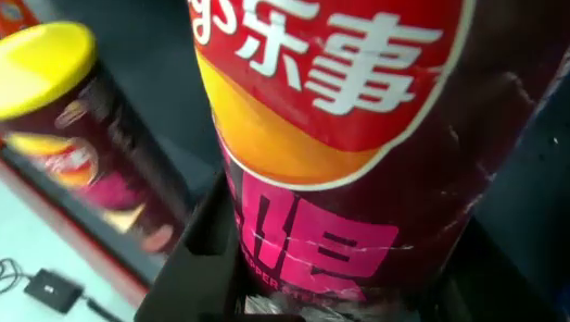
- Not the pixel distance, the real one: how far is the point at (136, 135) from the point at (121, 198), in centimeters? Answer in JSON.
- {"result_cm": 4.0}
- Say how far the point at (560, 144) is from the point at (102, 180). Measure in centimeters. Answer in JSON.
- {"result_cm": 34.7}
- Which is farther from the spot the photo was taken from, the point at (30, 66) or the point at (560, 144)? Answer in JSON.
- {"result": "point at (560, 144)"}
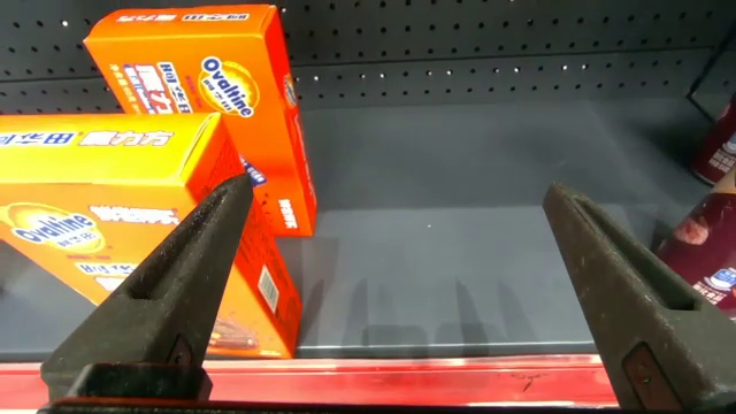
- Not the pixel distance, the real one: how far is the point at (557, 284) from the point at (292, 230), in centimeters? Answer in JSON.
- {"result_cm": 21.6}
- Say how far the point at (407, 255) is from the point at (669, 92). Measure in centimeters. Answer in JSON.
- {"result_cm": 37.9}
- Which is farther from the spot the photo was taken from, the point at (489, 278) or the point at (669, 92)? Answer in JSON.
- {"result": "point at (669, 92)"}
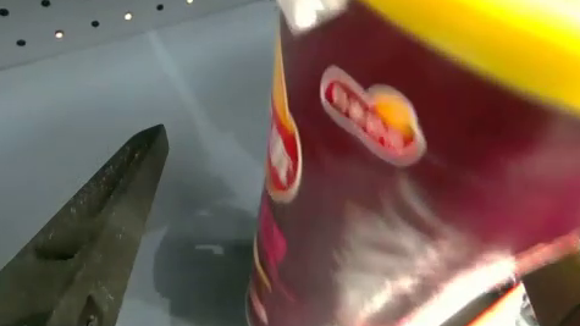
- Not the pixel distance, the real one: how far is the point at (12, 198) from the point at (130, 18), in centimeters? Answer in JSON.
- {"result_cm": 15.4}
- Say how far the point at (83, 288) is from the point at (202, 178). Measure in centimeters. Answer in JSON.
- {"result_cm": 17.2}
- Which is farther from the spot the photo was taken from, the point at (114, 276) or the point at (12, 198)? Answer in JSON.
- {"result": "point at (12, 198)"}
